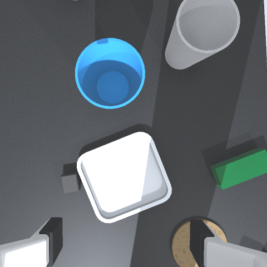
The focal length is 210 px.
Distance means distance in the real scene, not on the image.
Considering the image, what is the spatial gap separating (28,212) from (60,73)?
232mm

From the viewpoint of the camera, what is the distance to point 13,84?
326 mm

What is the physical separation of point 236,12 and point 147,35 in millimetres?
138

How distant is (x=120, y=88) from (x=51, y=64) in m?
0.116

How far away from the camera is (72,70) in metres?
0.332

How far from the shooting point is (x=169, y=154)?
347mm

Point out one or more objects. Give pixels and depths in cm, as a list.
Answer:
- block [70, 182]: 32.3 cm
- cup [109, 73]: 33.1 cm
- tray [124, 177]: 34.1 cm

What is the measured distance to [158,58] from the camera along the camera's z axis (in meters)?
0.339

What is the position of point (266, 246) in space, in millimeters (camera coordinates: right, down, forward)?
(219, 186, 363)

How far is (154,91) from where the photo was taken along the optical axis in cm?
34.1

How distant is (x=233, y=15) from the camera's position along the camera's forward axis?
0.240 meters

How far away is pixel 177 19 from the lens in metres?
0.232

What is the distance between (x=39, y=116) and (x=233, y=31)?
289 mm

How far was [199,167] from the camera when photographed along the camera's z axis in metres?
0.351

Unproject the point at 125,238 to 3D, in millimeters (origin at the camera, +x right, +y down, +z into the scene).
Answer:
(-13, 173, 348)
